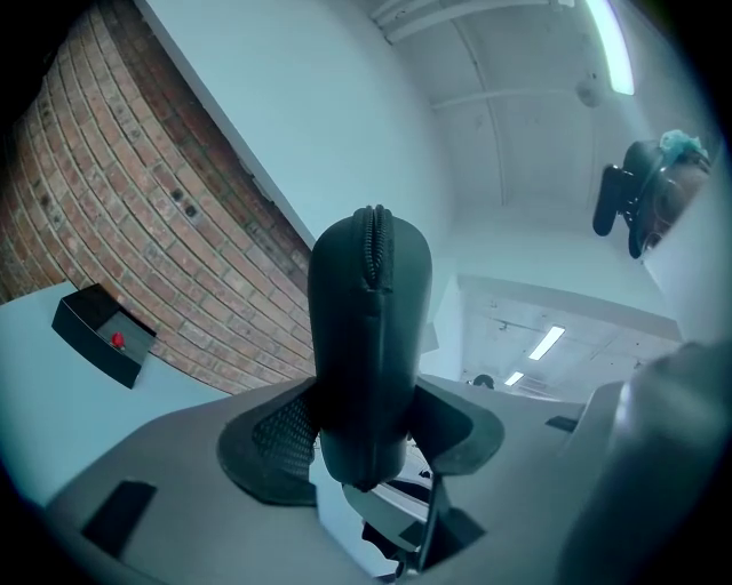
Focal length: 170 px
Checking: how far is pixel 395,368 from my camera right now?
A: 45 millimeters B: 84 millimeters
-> B
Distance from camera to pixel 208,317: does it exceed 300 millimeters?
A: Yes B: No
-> A
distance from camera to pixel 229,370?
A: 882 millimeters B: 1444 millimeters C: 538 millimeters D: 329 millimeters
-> C
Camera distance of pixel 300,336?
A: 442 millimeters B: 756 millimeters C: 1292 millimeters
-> B
